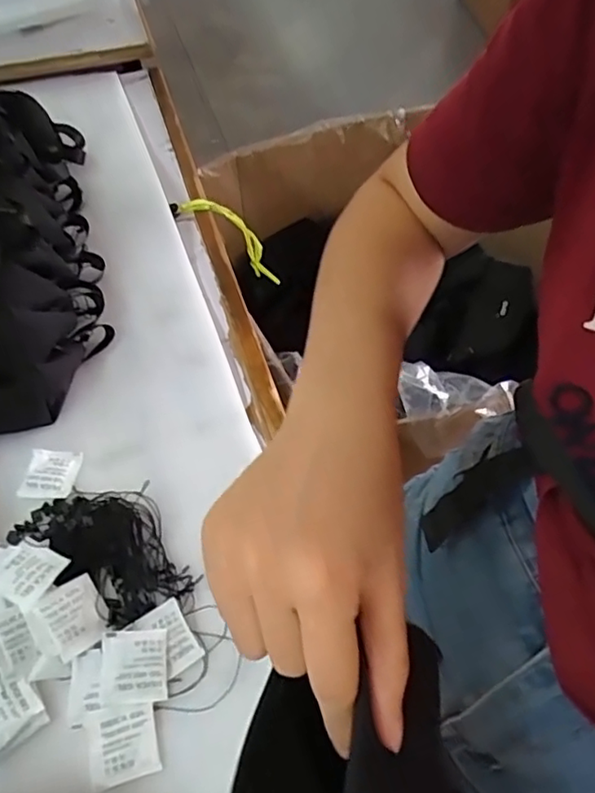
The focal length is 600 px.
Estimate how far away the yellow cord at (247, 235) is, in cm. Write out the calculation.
Endpoints: (170, 204), (280, 283)
True size ≈ 15.6 cm
Apparent size = √((280 − 170)² + (283 − 204)²) = 135 px
Distance from the camera = focal length × true size / apparent size = 600 × 15.6 / 135 = 69.3 cm
